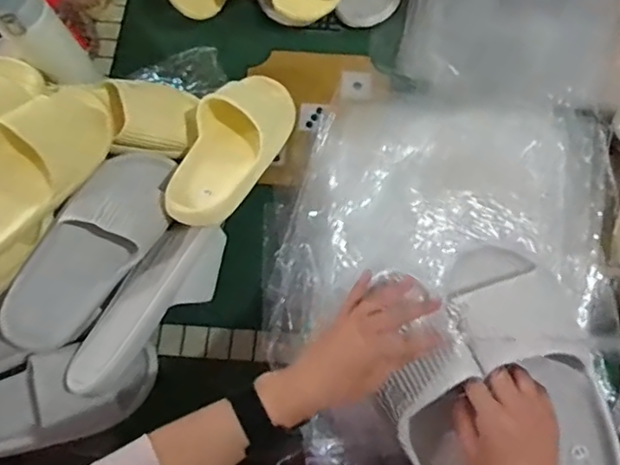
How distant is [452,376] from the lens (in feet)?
1.570

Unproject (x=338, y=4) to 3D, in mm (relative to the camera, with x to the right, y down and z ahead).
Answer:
(42, -331, 813)

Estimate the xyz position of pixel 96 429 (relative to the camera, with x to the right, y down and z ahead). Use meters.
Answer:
(-0.245, 0.229, 0.683)

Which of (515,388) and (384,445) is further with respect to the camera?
(384,445)

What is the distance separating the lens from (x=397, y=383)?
0.490m

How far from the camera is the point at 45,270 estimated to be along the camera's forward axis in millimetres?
649

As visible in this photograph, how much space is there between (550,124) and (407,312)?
370 mm

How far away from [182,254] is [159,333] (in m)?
0.114

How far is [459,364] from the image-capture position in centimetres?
48.1

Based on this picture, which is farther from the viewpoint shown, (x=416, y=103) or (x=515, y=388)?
(x=416, y=103)

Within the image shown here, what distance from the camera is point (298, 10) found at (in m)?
0.807

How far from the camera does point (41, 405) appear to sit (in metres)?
0.659

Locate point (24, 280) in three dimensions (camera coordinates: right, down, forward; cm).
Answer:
(-30.8, 5.3, 65.1)

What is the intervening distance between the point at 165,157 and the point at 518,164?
1.502 ft

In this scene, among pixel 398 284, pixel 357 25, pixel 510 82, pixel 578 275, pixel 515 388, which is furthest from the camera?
pixel 357 25

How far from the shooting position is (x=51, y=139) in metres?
0.677

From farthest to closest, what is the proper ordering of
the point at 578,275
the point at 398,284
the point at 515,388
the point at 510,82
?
the point at 510,82
the point at 578,275
the point at 398,284
the point at 515,388

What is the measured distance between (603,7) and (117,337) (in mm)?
785

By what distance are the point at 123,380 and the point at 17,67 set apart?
0.397 m

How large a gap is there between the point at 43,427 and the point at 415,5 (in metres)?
0.733

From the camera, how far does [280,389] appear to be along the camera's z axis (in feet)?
1.546

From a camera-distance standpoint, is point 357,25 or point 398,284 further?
point 357,25

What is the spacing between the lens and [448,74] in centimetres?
77.7
